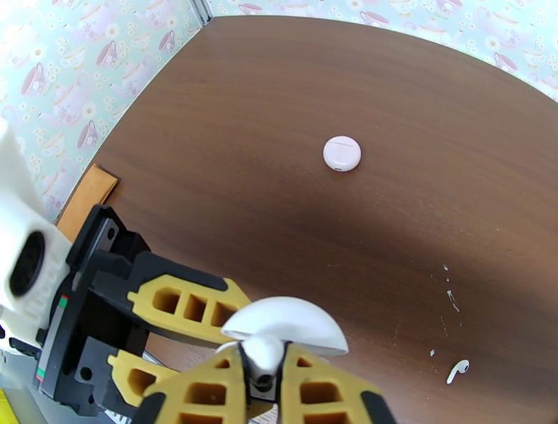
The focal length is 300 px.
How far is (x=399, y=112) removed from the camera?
0.389 metres

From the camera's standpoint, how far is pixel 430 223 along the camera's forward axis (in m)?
0.313

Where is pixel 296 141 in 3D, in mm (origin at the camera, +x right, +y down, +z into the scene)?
(41, -103, 406)

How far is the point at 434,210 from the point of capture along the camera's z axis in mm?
317

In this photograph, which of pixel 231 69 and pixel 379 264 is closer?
pixel 379 264

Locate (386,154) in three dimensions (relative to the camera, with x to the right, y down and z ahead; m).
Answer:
(0.160, -0.080, 0.365)

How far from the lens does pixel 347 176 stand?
36.4 cm

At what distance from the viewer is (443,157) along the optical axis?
34.3 centimetres

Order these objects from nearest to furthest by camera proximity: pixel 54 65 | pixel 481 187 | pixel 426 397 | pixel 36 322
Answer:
pixel 36 322
pixel 426 397
pixel 481 187
pixel 54 65

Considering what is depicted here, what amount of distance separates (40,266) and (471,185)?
436 mm

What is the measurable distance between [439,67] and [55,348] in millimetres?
619

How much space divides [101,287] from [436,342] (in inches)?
12.44

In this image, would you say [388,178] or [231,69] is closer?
[388,178]

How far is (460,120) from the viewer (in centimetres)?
36.0

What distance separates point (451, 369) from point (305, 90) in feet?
1.485

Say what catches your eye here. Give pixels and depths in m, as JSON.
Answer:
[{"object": "small white earbud", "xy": [264, 353], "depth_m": 0.079}]

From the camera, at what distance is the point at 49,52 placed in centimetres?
37.2

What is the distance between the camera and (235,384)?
0.066m
